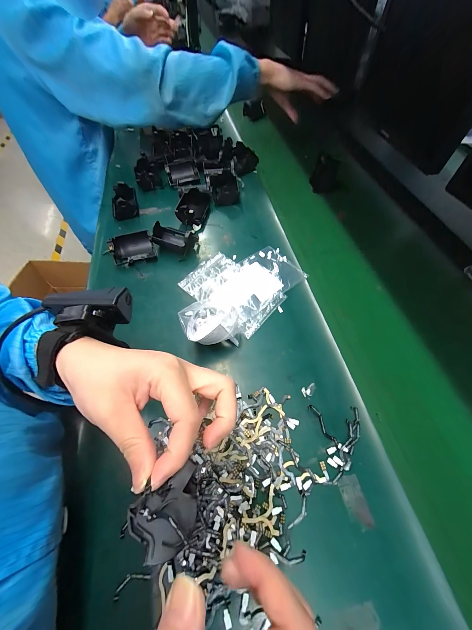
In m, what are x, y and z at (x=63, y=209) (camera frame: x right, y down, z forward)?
(-0.571, -0.350, 0.780)

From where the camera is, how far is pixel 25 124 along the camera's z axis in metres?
0.61

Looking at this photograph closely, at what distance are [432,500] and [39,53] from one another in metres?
0.97

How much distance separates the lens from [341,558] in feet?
0.72

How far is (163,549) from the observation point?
0.445ft

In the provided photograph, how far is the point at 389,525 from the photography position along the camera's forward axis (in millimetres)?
231

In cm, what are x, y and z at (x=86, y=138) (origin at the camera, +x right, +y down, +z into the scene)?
(-39.1, -46.2, 61.6)

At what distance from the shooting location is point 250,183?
1.838 feet

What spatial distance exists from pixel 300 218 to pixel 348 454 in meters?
0.47

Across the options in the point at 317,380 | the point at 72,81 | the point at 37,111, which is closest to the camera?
the point at 317,380

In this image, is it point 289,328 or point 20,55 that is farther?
point 20,55

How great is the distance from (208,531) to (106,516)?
0.11m

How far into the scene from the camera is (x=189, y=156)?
0.56 metres

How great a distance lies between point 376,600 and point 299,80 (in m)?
0.79

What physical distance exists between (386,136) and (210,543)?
2.814 feet

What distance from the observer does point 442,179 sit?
491 mm

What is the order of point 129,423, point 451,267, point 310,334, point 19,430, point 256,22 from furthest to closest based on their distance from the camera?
point 256,22
point 451,267
point 310,334
point 19,430
point 129,423

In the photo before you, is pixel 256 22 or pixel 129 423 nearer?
pixel 129 423

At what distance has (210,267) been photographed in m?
0.41

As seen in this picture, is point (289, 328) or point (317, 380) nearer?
point (317, 380)

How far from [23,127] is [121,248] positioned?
0.54m

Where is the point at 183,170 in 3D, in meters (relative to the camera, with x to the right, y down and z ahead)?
(-0.127, -0.350, 0.571)

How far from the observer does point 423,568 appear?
215 mm
